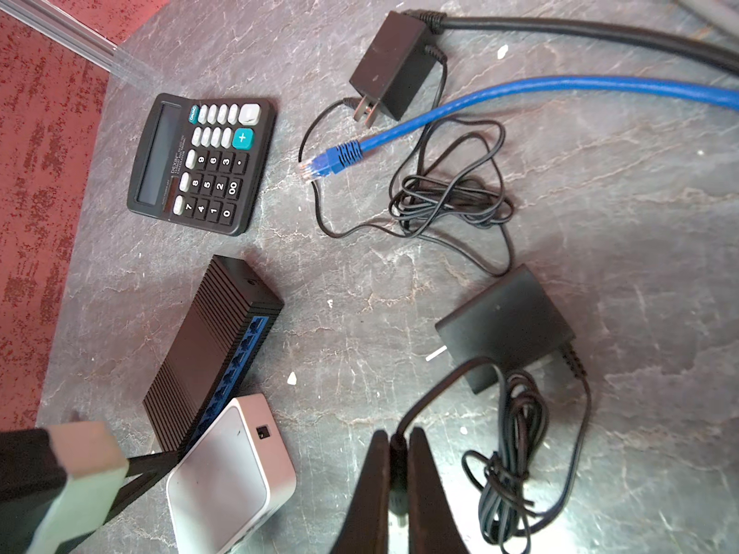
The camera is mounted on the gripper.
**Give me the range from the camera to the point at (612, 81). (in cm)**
Approx. 13.7 centimeters.

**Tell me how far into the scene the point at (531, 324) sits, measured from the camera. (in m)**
Approx. 0.126 meters.

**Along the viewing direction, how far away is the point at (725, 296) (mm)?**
Approx. 111 millimeters.

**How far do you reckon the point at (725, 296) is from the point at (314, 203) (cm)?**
Approx. 23.3 centimeters.

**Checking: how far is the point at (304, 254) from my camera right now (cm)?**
Approx. 24.3 centimeters.

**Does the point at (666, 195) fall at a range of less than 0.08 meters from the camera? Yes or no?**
No.

